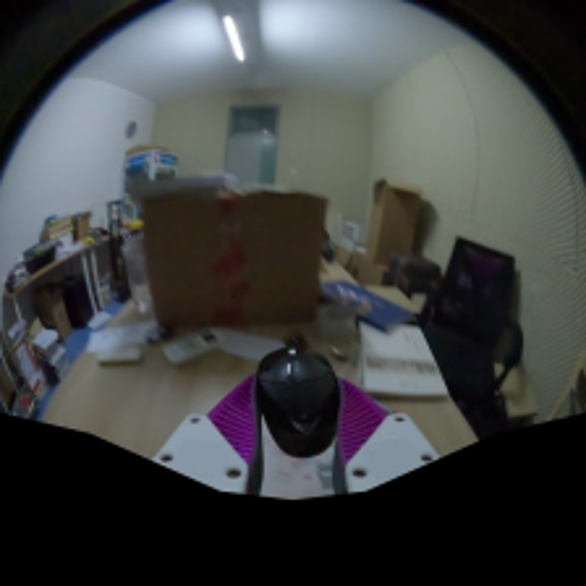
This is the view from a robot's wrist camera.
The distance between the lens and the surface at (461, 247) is 105 cm.
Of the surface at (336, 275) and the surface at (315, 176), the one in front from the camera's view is the surface at (336, 275).
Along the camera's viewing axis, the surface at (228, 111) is 295 cm out.
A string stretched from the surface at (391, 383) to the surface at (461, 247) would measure 114 cm.
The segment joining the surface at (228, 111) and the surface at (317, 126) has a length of 162 cm.
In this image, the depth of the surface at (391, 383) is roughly 37 cm.
